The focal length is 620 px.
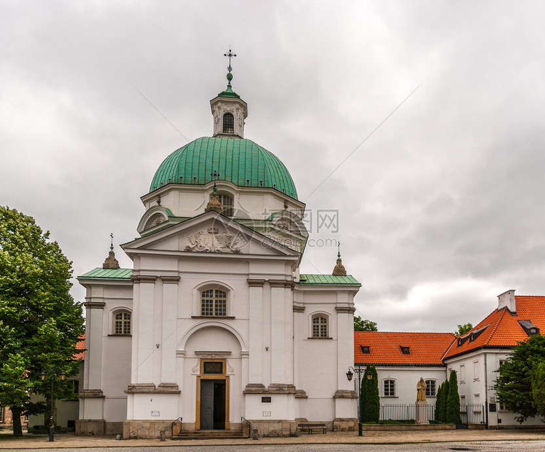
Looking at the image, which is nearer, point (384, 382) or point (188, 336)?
point (188, 336)

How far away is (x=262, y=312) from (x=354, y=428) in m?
9.94

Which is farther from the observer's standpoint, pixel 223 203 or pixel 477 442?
pixel 223 203

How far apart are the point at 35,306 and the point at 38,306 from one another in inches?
6.5

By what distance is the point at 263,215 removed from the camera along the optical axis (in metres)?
38.4

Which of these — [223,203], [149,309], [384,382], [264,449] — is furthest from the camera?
[384,382]

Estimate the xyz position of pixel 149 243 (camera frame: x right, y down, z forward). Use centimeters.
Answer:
(-634, 90, 3190)

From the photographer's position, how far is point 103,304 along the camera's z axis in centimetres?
3601

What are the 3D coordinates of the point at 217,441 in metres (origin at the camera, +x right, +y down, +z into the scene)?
(-2.54, 9.85, 28.30)

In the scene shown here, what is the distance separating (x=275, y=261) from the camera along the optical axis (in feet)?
108

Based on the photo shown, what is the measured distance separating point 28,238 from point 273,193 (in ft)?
47.6

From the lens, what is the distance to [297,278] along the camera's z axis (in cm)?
3932

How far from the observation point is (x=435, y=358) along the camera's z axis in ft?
159

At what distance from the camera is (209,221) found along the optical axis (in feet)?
107

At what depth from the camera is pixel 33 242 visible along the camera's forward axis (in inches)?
1321

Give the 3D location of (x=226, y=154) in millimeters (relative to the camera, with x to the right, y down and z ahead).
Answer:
(-2932, -4620, 39792)

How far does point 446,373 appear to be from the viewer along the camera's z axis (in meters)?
47.8

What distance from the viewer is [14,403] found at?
3062cm

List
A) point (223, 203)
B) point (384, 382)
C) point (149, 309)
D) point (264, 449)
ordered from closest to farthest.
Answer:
point (264, 449) < point (149, 309) < point (223, 203) < point (384, 382)

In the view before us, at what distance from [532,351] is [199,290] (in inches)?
785

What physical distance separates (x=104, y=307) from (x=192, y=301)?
6.99 m

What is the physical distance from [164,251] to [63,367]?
806 cm

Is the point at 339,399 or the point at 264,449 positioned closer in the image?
the point at 264,449
